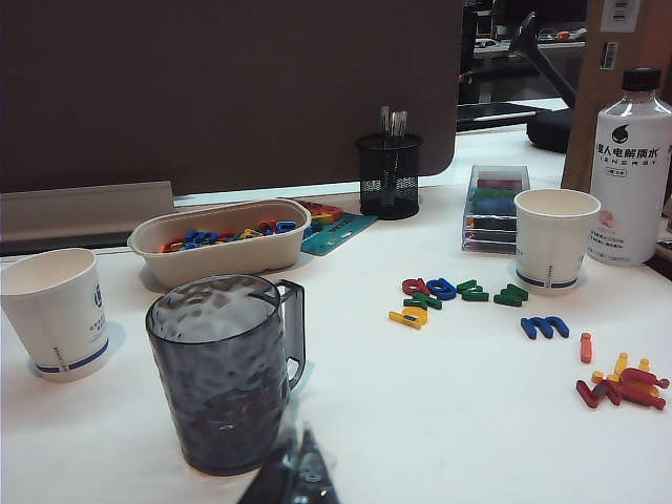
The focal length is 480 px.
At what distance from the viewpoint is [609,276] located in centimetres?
47.6

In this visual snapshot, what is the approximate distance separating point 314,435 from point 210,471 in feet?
0.218

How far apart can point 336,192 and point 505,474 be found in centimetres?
52.7

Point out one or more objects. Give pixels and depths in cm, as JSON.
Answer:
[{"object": "dark holder", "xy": [390, 179], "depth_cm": 63.0}]

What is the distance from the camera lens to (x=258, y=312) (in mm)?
318

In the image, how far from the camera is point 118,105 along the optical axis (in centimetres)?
64.4

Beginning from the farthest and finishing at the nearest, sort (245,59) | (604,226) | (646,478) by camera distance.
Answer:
(245,59), (604,226), (646,478)

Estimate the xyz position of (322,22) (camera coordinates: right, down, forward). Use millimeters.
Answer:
(-25, -299, 630)

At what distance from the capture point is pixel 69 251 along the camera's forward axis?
38.6cm

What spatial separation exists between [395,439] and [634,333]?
230mm

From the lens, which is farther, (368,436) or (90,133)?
(90,133)

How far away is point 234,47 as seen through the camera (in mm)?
630

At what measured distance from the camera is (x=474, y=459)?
28.9 cm

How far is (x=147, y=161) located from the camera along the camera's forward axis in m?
0.681

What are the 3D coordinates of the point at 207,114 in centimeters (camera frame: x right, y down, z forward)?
(-18.6, -18.8, 66.3)

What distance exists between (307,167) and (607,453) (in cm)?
53.5

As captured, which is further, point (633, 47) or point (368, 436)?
point (633, 47)

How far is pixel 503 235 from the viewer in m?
0.527
